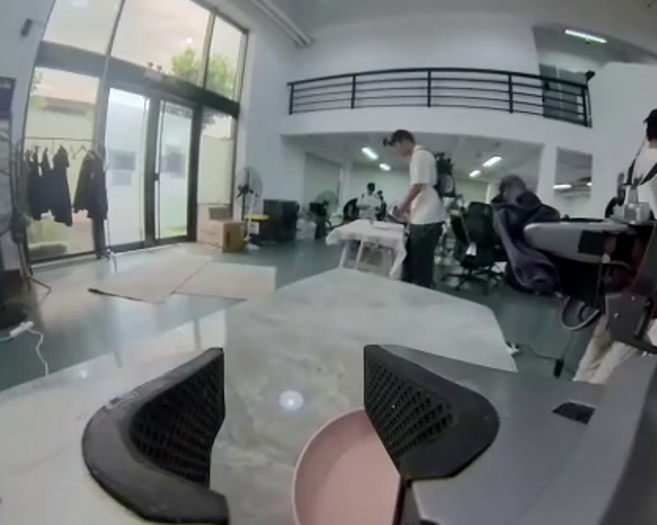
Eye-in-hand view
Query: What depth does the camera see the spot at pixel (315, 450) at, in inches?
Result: 9.9 inches
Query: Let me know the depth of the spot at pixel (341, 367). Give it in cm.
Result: 44.7 centimetres
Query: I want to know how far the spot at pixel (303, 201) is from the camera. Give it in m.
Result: 6.282 metres
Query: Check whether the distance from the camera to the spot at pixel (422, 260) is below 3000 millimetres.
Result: yes
